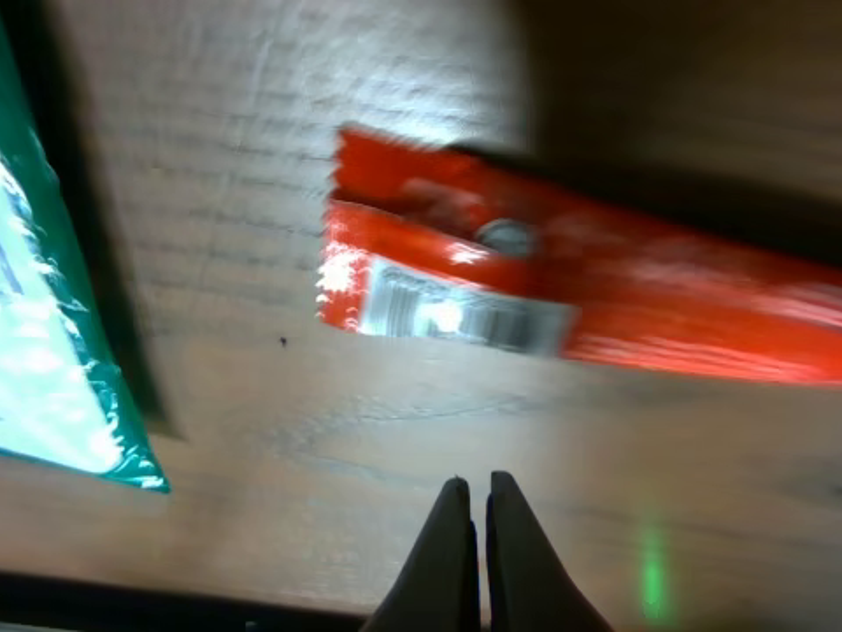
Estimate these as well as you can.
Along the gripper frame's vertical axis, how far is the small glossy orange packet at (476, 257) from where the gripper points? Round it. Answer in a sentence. In the gripper frame, the vertical correction needed to align with the small glossy orange packet at (476, 257) is 0.04 m up.
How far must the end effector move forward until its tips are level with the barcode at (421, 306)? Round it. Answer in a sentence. The remaining forward travel before the fingers are even with the barcode at (421, 306) is 0.01 m.
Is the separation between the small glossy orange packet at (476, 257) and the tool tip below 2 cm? Nope
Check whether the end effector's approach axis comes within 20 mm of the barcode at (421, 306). Nope
